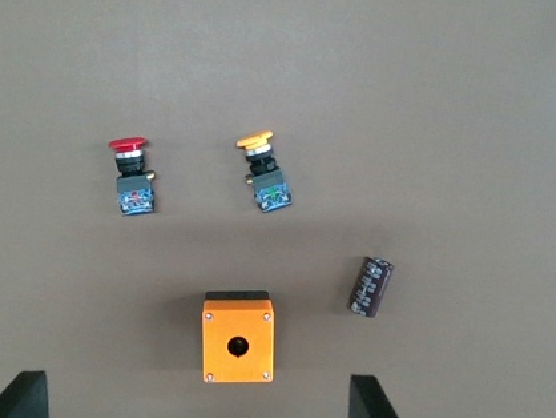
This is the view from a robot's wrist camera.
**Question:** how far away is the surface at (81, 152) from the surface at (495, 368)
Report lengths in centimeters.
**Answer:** 53.3

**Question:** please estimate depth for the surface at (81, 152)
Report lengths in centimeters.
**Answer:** 53.5

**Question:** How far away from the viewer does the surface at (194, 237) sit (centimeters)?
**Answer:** 56.3

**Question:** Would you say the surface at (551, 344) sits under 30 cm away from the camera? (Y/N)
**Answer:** N

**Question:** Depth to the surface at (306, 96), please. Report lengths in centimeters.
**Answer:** 54.9

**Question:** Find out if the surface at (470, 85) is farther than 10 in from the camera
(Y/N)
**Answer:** Y

